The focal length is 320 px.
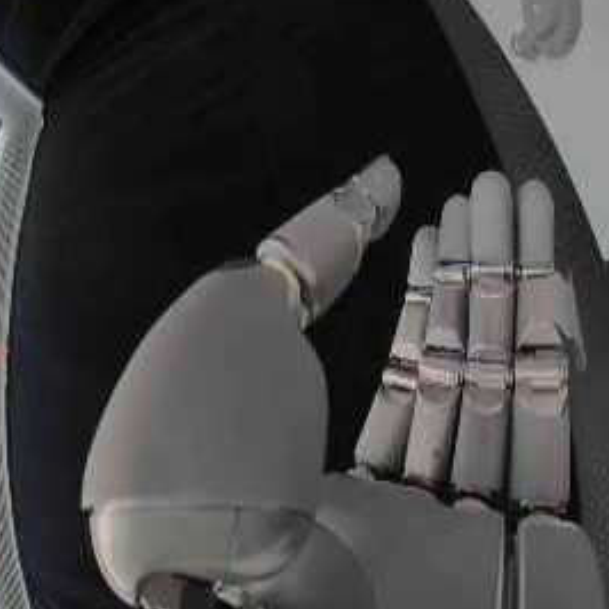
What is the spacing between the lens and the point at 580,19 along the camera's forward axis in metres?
0.106

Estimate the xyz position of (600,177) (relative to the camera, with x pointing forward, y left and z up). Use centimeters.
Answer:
(13.3, -18.2, 6.4)

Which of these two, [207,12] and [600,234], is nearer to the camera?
[600,234]

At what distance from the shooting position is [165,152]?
2.188ft

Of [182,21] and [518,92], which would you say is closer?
[518,92]

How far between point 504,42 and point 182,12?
972mm

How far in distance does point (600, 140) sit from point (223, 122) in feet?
2.142

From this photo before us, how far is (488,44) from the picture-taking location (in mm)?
228

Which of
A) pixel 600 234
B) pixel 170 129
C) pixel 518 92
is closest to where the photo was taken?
pixel 600 234

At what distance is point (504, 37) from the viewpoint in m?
0.189

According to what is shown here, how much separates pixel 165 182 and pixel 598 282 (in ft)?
2.422

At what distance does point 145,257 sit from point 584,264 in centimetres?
71.5

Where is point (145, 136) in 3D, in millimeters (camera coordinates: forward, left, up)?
(710, 413, 338)

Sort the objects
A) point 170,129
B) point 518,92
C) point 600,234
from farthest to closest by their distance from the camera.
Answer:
point 170,129, point 518,92, point 600,234

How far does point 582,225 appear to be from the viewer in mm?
168

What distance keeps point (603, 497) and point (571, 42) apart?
278 mm

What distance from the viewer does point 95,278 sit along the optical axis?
2.231ft

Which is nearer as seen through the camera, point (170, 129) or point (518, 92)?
point (518, 92)

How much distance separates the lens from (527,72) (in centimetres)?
17.7

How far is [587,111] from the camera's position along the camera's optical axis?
5.08 inches

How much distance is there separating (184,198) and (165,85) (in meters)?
0.327

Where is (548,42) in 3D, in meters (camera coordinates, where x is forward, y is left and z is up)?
(0.132, -0.150, 0.134)

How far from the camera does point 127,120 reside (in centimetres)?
75.7
